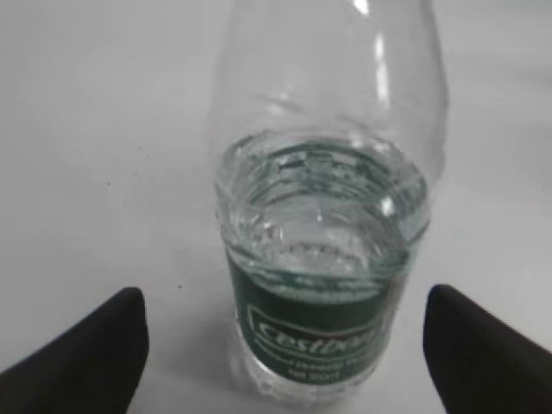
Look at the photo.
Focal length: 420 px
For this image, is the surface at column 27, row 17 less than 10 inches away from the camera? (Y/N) N
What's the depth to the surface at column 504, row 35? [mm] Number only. 368
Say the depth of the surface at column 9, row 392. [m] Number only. 0.07
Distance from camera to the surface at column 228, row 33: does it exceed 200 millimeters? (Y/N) Y
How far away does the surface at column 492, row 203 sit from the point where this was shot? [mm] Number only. 237
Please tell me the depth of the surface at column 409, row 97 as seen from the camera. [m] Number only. 0.31
